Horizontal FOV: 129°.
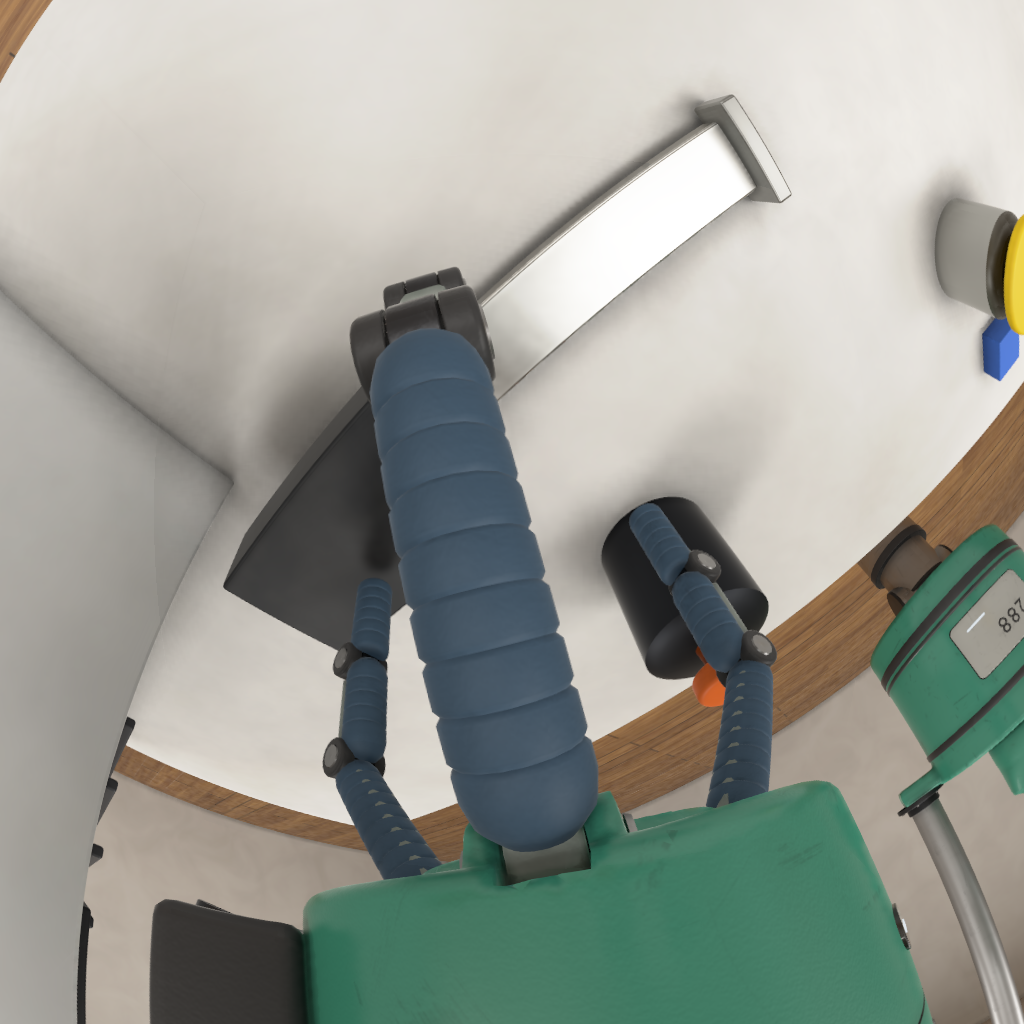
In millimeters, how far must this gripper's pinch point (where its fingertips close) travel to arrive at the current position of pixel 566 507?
138

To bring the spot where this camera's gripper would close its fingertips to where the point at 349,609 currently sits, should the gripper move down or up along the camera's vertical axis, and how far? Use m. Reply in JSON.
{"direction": "down", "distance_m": 0.059}

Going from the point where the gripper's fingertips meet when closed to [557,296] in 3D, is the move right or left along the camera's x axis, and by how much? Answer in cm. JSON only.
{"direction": "right", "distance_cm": 3.1}

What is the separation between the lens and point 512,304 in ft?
0.680

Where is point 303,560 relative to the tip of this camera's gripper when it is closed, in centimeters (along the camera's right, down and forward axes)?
(-8.7, 3.2, 1.8)

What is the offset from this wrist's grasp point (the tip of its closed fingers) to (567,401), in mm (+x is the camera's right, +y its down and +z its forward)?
(41, -55, 84)

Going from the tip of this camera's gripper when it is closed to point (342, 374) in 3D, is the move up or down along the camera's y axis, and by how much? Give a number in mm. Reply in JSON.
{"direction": "up", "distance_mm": 65}

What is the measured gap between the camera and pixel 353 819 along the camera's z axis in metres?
0.107

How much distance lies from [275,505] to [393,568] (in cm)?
6.3

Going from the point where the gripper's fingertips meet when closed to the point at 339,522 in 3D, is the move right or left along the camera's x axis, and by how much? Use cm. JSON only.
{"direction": "left", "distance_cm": 6.5}

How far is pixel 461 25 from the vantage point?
4.97 inches

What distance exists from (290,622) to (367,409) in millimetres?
129

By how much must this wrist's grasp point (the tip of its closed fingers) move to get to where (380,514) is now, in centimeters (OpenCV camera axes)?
(-4.6, 1.1, 1.1)

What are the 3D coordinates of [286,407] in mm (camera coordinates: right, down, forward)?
(-128, -59, 232)

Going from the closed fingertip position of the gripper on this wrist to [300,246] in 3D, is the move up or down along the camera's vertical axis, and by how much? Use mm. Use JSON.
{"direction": "up", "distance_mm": 122}

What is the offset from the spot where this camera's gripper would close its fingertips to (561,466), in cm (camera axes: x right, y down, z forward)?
(4.0, -1.9, 11.0)

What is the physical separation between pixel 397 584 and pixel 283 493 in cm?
6.9

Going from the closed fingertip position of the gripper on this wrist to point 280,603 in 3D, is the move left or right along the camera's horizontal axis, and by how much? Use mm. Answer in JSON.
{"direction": "left", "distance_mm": 108}

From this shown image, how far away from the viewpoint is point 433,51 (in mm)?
134

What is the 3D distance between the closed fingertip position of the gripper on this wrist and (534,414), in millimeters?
100
